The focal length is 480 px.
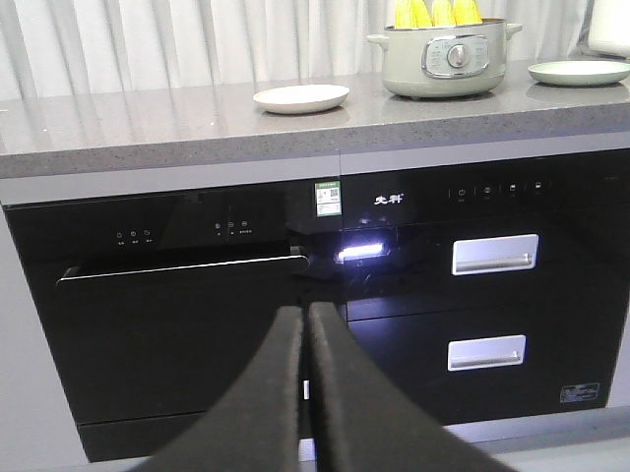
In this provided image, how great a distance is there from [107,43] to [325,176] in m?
0.853

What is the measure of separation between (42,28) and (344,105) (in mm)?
897

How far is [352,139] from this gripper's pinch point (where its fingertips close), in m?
0.732

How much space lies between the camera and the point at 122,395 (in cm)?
100.6

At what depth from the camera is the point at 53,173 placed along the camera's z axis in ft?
2.692

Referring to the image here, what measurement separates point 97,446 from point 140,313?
36.0cm

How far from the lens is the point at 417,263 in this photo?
3.096ft

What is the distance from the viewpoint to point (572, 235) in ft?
3.091

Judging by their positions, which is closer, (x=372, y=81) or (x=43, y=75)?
(x=372, y=81)

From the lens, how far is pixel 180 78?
4.557ft

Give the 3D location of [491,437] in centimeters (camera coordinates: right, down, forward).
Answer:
(44.2, 51.9, 115.1)

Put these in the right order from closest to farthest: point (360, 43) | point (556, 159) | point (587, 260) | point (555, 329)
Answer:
point (556, 159) < point (587, 260) < point (555, 329) < point (360, 43)

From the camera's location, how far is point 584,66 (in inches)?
42.39

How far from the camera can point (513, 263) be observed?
0.958 m

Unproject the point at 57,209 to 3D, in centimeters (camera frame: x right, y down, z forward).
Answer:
(-42.3, -1.1, 84.7)

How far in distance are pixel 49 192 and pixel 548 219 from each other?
0.901m

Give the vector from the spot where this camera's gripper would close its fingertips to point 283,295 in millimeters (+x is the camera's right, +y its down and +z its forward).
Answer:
(-39, 125, 826)

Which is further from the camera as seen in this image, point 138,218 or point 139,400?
point 139,400

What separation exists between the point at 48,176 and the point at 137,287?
248 millimetres

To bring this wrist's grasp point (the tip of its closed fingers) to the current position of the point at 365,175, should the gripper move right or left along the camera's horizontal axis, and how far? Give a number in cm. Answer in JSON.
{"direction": "right", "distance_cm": 11.2}

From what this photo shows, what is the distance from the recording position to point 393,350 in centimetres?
102.4

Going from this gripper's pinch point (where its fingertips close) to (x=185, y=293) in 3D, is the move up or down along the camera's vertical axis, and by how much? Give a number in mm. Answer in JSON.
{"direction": "down", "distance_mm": 117}

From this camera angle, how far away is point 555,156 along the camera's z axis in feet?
2.868

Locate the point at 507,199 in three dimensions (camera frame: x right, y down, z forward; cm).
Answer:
(37.8, -3.1, 90.3)

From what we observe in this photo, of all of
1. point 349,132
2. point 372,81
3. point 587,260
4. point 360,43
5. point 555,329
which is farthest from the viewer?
point 360,43

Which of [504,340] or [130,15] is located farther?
[130,15]

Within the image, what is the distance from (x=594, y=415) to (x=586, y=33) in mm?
1009
